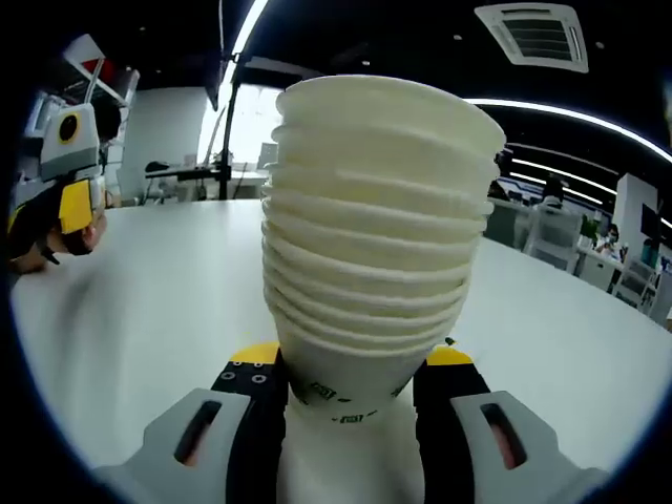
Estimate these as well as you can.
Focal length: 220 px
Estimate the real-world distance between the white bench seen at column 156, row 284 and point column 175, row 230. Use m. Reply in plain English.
Measured in 3D, the distance from the white bench seen at column 156, row 284 to point column 175, row 230 is 0.206 meters.

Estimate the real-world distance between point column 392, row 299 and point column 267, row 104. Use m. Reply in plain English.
Measured in 3D, the distance from point column 392, row 299 to point column 267, row 104 is 5.106 meters.

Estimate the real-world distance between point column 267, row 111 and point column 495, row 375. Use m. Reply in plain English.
Measured in 3D, the distance from point column 267, row 111 to point column 495, row 375 is 5.112 meters.

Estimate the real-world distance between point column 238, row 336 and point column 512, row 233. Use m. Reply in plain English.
Measured in 3D, the distance from point column 238, row 336 to point column 512, row 233 is 1.582 meters.

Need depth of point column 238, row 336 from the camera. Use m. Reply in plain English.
From where the picture was taken, point column 238, row 336 is about 0.147 meters away.

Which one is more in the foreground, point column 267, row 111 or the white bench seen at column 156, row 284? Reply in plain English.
Of point column 267, row 111 and the white bench seen at column 156, row 284, the lower depth value goes to the white bench seen at column 156, row 284.

